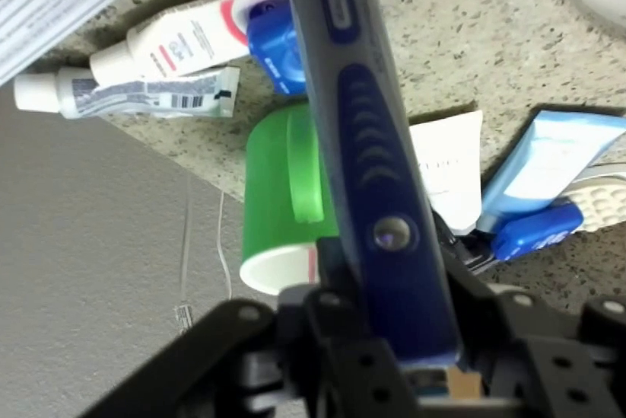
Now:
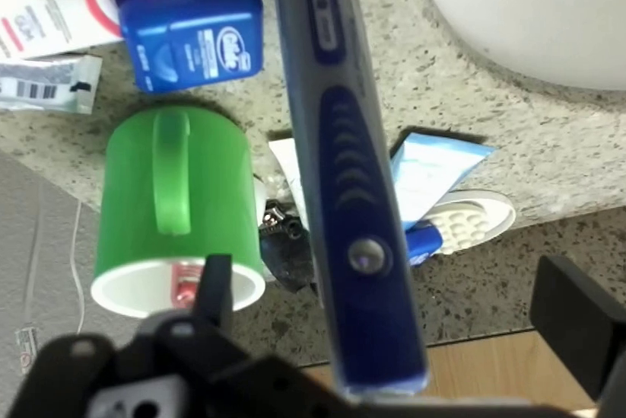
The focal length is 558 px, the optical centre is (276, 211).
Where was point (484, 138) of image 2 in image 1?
[625, 110]
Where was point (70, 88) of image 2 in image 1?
[214, 96]
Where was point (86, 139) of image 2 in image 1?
[228, 138]
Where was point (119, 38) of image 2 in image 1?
[251, 50]
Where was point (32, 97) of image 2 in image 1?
[183, 107]
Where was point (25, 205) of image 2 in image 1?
[176, 195]
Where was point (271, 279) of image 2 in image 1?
hidden
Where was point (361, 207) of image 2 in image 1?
moved
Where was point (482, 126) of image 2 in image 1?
[622, 98]
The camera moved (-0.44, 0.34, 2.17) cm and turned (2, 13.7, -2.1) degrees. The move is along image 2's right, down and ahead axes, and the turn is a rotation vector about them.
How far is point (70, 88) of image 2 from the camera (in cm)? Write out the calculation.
Same point in image 1: (214, 96)
Lens distortion: small
With the camera's turn undone = (214, 96) rotated by (-2, -13.7, 2.1) degrees = (78, 106)
Disparity in y = 106 − 88 = 18 px
Pixels from centre = 106 − 211 = -105 px
Depth = (focal length × move down − pixels from centre × move ahead) / disparity = (558 × 0.34 − (-105) × 2.17) / 18 = (189.72 − (-227.85)) / 18 = 417.57 / 18 = 23.2 cm
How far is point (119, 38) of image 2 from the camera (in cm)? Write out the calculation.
Same point in image 1: (251, 50)
Lens distortion: small
With the camera's turn undone = (251, 50) rotated by (-2, -13.7, 2.1) degrees = (120, 62)
Disparity in y = 62 − 38 = 24 px
Pixels from centre = 62 − 211 = -149 px
Depth = (focal length × move down − pixels from centre × move ahead) / disparity = (558 × 0.34 − (-149) × 2.17) / 24 = (189.72 − (-323.33)) / 24 = 513.05 / 24 = 21.4 cm
